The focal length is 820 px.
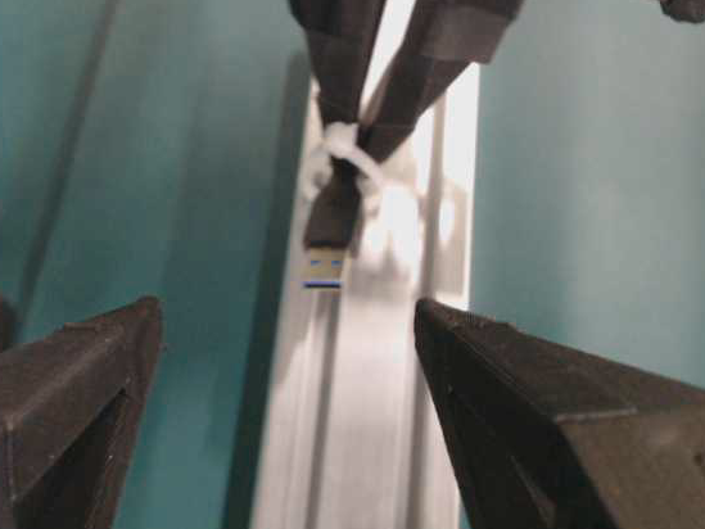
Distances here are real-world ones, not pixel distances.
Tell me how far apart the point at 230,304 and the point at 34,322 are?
6.7 centimetres

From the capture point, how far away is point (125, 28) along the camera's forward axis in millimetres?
322

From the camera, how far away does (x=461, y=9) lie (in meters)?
0.197

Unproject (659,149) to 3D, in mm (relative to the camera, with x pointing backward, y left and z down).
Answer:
(-322, -119, -44)

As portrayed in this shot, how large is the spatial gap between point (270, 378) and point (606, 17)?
0.210m

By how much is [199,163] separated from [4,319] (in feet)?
0.290

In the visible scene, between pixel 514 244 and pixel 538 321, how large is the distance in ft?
0.098

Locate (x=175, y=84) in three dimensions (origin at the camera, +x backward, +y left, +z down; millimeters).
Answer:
(-314, 68, -70)

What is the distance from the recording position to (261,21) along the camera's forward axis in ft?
1.076

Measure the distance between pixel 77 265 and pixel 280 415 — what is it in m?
0.094

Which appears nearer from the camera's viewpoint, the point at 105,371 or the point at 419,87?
the point at 105,371

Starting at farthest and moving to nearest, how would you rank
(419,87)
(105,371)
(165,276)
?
(165,276), (419,87), (105,371)

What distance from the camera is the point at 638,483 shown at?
2.97 inches

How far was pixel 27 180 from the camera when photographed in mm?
294

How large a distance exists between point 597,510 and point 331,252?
0.163 meters

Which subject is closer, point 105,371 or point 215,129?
point 105,371

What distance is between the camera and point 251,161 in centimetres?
30.4

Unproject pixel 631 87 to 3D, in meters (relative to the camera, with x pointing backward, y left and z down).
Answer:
(-0.331, -0.111, -0.070)

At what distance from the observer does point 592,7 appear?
0.345 meters

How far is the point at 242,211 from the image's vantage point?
11.64 inches

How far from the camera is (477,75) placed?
0.310m

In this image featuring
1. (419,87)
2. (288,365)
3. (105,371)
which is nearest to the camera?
(105,371)

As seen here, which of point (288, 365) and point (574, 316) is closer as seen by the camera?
point (288, 365)
